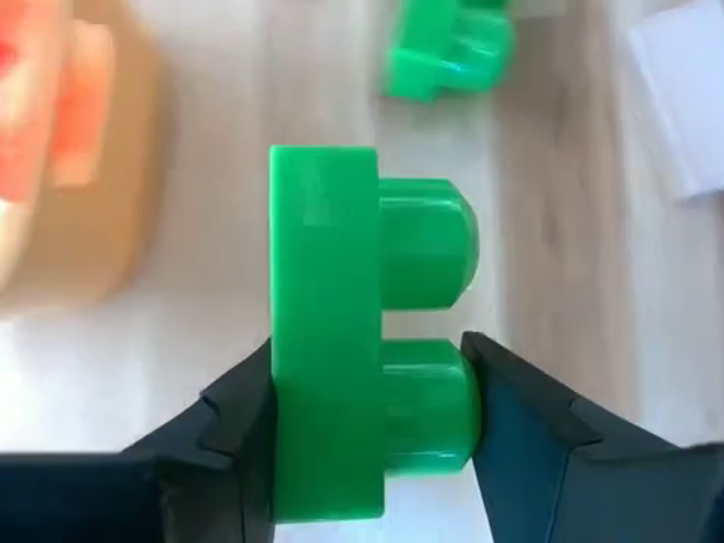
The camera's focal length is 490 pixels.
### please estimate depth for the spot at (411, 163)
Use cm. Roughly is fine. Leave out the unit.
19

### Of the spot at (515, 71) and the bright green two-stud block near (329, 302), which is a longer way from the camera?
spot at (515, 71)

### How much further from the camera does the spot at (38, 325) appear to be than the spot at (376, 326)? Use cm. Roughly is fine. Leave out the unit.
12

### Would you say the spot at (513, 139) lies more than 30cm from where the camera is?
Nope

